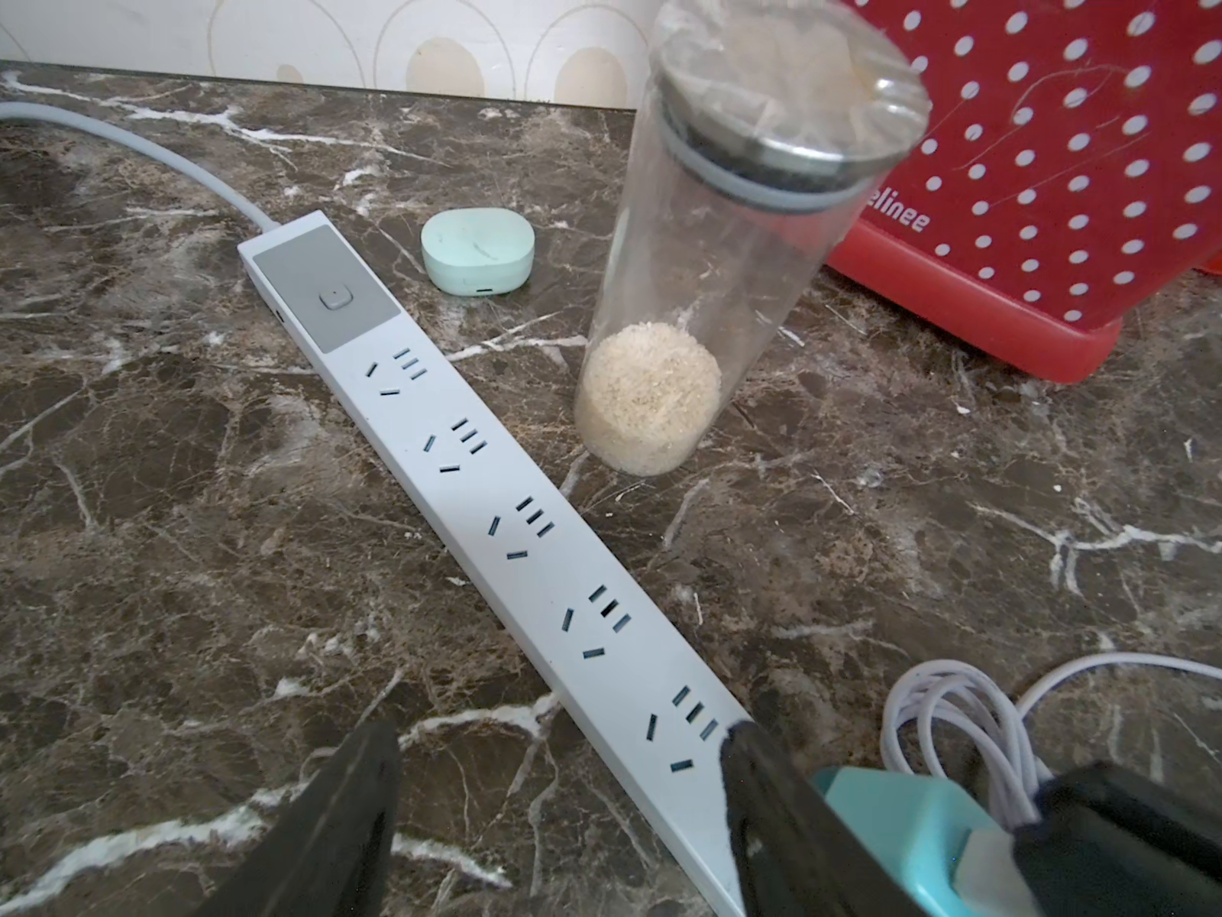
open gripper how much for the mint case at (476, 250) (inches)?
2.3 in wide.
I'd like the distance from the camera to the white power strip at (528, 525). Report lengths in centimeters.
It's roughly 19.5 cm from the lens.
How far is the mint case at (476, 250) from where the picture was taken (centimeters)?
The camera is 26.3 cm from the mint case at (476, 250).
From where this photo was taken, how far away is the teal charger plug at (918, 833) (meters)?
The camera is 0.123 m from the teal charger plug at (918, 833).
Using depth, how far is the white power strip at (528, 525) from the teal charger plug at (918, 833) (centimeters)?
Estimated: 13.5 cm.
